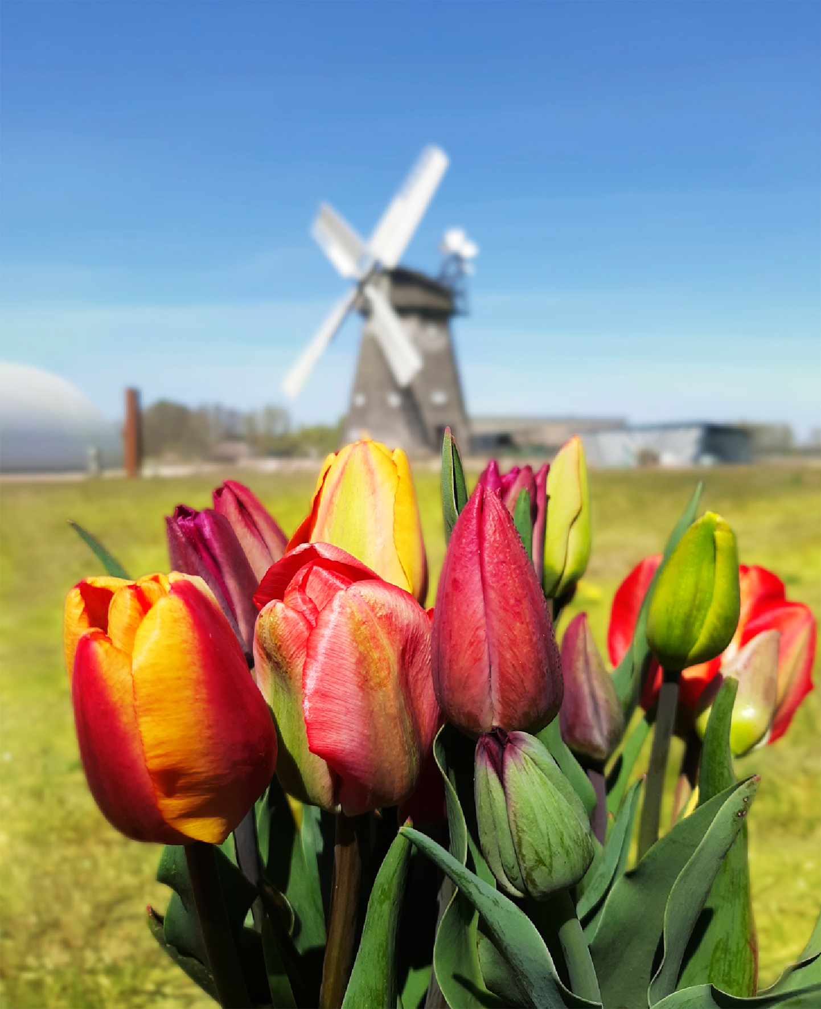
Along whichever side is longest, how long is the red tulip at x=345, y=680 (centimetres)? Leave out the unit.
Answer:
6
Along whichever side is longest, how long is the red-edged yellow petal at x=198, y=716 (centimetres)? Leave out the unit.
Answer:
6
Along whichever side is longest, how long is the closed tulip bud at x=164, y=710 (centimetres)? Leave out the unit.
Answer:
6
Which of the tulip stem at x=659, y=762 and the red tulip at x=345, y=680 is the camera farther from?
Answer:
tulip stem
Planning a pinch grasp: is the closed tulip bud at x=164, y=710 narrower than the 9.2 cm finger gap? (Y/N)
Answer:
Y
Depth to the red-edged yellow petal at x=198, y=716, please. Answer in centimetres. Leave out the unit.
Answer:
31
